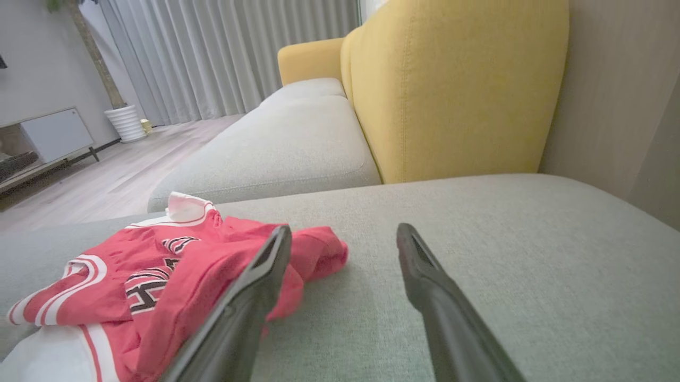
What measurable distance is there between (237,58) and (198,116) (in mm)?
1002

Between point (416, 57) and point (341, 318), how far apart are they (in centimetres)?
42.7

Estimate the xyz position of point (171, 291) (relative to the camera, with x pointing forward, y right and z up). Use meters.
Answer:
(0.154, -0.102, -0.047)

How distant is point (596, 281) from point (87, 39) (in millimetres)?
4104

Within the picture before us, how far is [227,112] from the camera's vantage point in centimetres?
366.7

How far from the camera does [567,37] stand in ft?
1.345

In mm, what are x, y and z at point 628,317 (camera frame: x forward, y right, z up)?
(181, 213, -78)

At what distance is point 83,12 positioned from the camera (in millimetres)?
2663

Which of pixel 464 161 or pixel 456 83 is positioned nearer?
pixel 456 83

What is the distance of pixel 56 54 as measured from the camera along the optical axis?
235.3cm

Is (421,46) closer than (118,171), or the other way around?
(421,46)

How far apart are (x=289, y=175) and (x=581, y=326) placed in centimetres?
52.9

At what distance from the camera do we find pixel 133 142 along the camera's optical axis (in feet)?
9.713

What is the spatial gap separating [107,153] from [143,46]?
5.245ft

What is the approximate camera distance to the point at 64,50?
2.434 m

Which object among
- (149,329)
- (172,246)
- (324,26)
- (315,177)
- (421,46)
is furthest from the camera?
(324,26)

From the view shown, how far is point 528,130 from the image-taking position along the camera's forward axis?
484 mm

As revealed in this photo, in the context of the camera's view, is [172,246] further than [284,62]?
No

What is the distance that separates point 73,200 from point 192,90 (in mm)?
2496

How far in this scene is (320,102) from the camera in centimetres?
125.4

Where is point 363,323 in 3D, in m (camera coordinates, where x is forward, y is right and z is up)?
(0.202, 0.017, -0.087)

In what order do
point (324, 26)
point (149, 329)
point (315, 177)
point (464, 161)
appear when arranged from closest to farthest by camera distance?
point (149, 329) → point (464, 161) → point (315, 177) → point (324, 26)

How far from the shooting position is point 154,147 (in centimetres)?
257.9
